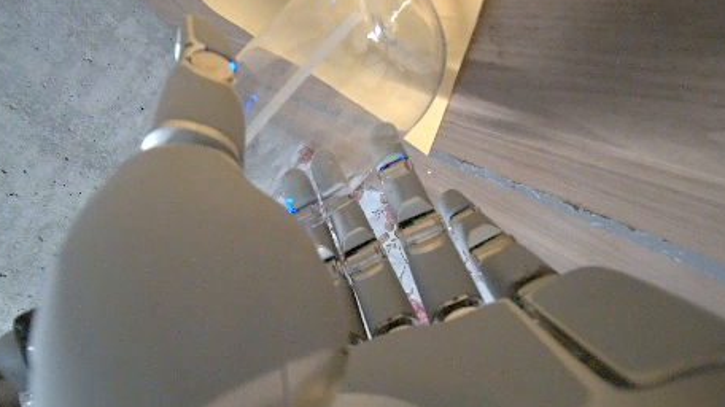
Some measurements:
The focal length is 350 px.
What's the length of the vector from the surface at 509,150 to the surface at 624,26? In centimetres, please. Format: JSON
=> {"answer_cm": 11.2}
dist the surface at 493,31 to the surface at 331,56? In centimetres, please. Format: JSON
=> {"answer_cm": 7.1}
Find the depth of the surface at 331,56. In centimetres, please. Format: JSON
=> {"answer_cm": 12.8}
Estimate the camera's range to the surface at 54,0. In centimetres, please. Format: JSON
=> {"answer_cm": 56.3}
